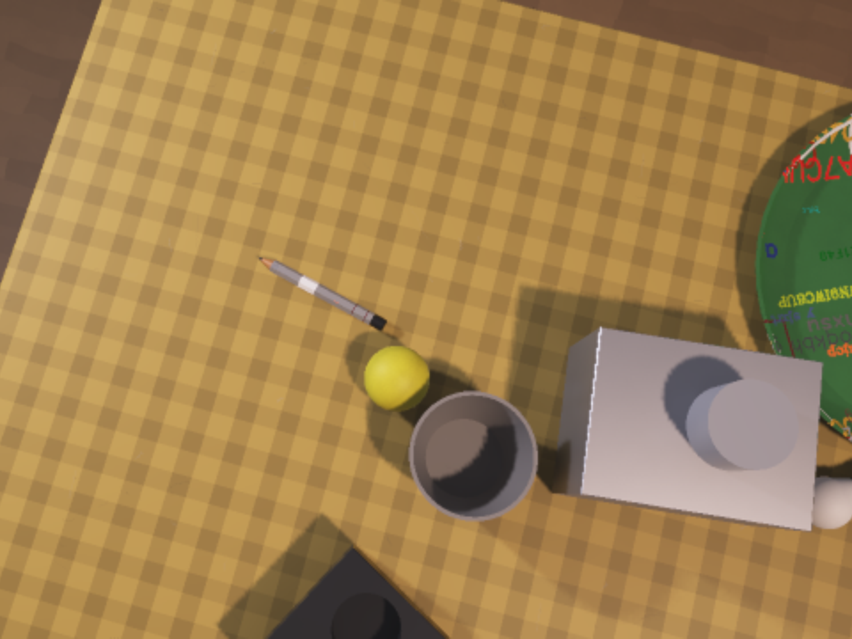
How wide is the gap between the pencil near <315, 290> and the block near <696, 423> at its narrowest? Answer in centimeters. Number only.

11.6

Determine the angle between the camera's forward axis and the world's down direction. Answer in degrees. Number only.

11

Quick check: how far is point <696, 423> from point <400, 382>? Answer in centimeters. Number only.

16.3

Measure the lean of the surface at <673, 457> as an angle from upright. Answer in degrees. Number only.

90

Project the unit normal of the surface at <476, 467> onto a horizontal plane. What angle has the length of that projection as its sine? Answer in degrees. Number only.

0

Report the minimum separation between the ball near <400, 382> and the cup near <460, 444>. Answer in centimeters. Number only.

1.2

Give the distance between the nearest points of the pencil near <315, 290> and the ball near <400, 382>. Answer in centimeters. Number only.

1.7

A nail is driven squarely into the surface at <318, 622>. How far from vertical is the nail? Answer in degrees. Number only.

0

